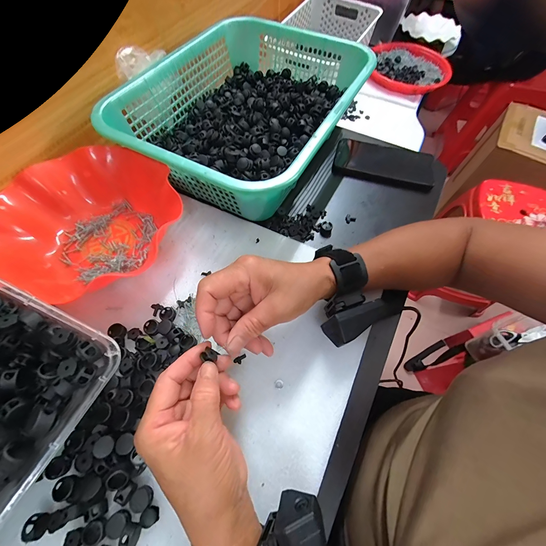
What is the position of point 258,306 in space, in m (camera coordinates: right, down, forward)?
(-0.012, 0.029, 0.221)

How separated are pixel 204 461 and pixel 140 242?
27.6 centimetres

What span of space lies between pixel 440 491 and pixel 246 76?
679mm

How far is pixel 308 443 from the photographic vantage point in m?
0.249

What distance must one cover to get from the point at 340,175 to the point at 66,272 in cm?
42.2

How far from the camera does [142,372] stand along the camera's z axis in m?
0.266

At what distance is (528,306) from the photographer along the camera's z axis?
0.249 metres

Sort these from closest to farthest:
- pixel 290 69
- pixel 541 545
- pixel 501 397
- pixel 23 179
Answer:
pixel 541 545
pixel 501 397
pixel 23 179
pixel 290 69

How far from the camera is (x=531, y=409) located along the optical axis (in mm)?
189

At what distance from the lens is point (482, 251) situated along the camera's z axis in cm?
27.2

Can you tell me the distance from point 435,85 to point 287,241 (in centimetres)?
77.2

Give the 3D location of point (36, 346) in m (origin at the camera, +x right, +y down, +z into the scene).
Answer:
(-0.192, 0.060, 0.210)

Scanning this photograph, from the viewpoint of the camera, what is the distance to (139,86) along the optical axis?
1.248ft

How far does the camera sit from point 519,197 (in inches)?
34.65

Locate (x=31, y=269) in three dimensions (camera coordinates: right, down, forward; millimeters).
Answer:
(-284, -4, 304)

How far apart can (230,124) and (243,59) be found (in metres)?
0.214

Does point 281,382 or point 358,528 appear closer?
point 281,382

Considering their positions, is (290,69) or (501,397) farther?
(290,69)

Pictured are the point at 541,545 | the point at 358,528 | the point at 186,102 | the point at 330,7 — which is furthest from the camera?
the point at 330,7

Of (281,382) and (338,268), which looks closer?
(338,268)

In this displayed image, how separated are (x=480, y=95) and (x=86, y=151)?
81.73 inches

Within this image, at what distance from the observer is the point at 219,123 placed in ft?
1.342

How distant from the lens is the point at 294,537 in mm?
174
